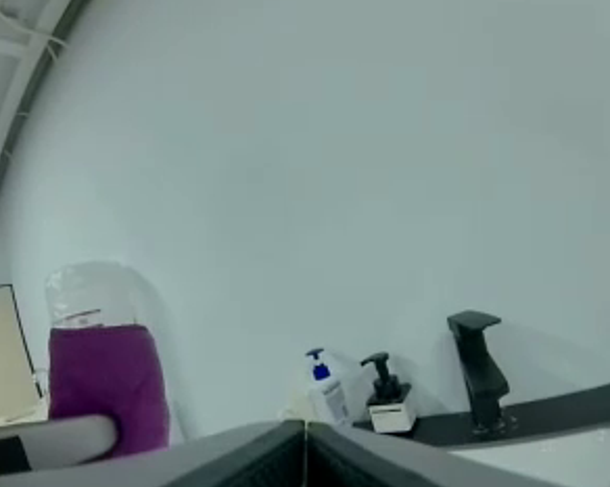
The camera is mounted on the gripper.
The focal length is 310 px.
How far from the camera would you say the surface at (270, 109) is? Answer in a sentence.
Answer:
From the lens, the surface at (270, 109) is about 67.0 cm away.
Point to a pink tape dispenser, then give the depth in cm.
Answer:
I can't see the pink tape dispenser here.
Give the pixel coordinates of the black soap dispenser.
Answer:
(381, 385)
